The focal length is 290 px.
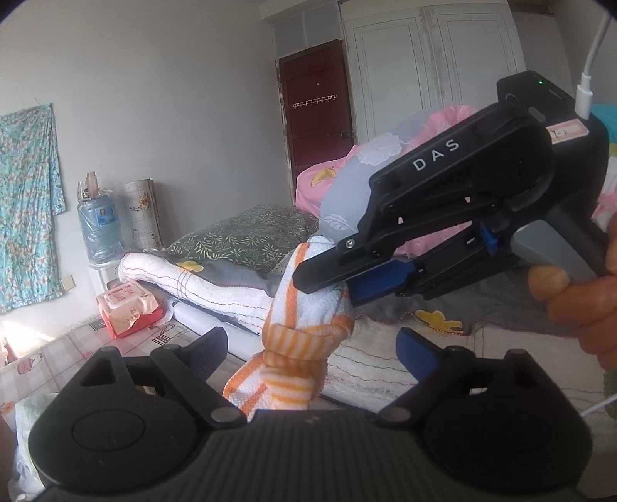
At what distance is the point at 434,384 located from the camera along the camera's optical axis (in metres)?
0.068

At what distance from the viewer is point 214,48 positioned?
75.70 inches

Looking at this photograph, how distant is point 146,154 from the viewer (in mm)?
1670

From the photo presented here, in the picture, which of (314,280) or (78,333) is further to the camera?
(78,333)

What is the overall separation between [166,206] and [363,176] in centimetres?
177.0

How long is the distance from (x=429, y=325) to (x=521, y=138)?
0.274 metres

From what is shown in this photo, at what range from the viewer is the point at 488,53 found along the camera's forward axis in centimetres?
156.3

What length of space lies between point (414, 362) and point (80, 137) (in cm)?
204.3

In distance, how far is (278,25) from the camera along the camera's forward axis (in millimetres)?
2356

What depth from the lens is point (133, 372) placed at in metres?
0.076

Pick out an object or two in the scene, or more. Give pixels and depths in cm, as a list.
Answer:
- bed [370,371]: 27.2 cm
- pillow [247,236]: 61.1 cm
- towel [305,309]: 16.2 cm

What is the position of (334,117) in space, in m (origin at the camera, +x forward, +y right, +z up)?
(2.466, 0.220, 1.366)

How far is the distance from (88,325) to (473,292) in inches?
29.37

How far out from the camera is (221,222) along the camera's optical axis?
2.384 ft

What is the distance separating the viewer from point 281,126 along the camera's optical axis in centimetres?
279.8

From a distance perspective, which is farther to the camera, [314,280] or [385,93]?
[385,93]

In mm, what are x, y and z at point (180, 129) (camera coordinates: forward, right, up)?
(1854, -988, 1015)

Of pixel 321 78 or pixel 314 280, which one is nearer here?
pixel 314 280
